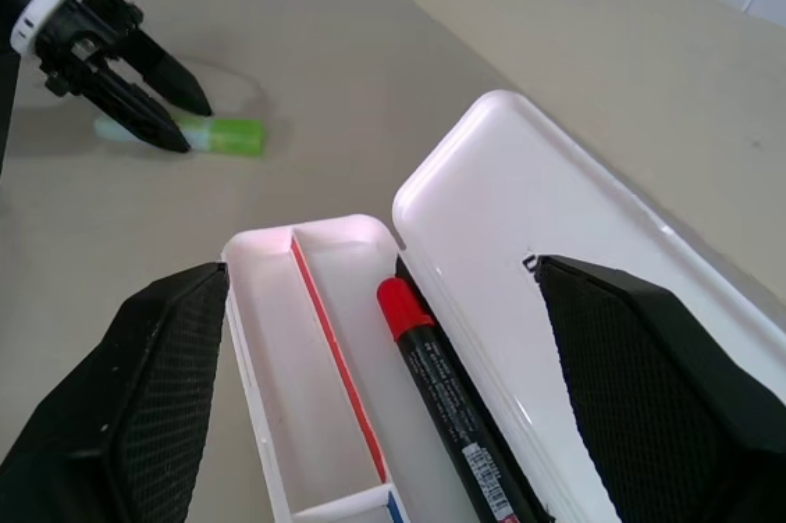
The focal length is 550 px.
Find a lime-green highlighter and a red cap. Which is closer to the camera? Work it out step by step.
Lime-green highlighter: at (207, 134), depth ≈ 35.9 cm
Red cap: at (402, 313), depth ≈ 25.3 cm
Comparison: 25.3 < 35.9
Answer: red cap
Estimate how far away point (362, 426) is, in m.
0.23
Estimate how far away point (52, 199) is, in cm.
32.3
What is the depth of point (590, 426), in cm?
8.2
